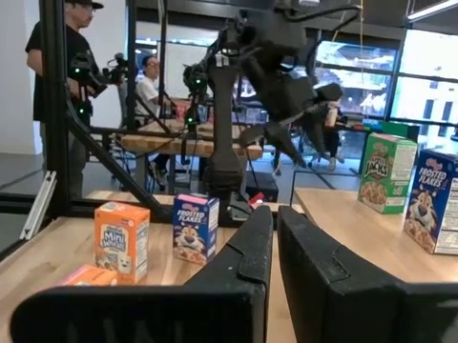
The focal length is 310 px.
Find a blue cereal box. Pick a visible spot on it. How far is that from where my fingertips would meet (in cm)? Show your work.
Where the fingertips would meet: at (281, 222), depth ≈ 10.9 cm
Blue cereal box: at (448, 176), depth ≈ 36.2 cm
Ahead = object depth - fingertip depth = 36.2 - 10.9 = 25.3 cm
Right of the fingertips ≈ 22.3 cm
Down from the fingertips ≈ -1.0 cm
Straight-line distance = √(ahead² + right² + down²) = √(25.3² + 22.3² + (-1.0)²) = 33.7 cm
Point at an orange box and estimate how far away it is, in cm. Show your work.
Pixel: (120, 218)
Edges: (94, 243), (147, 243)
Size in pixels = 147 - 94 = 53 px
Real size ≈ 8.1 cm
Distance from the camera = focal length · real size / size in pixels = 310 · 8.1 / 53 = 47.4 cm
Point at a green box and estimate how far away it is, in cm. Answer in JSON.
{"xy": [389, 158], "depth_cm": 49.7}
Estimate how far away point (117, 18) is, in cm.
391.3
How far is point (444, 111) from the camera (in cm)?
473.3
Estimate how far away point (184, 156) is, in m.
1.814
